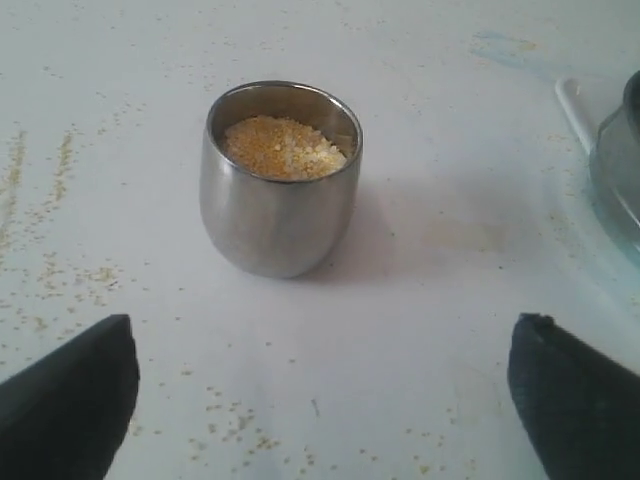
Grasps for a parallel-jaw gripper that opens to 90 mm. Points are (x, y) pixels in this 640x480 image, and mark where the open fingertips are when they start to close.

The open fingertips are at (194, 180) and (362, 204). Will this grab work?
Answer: Yes

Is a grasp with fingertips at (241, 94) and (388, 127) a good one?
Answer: No

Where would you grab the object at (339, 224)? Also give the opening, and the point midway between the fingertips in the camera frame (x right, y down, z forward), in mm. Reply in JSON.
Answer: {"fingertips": [[184, 189], [366, 210]], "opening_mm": 90, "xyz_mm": [-21, -9, 243]}

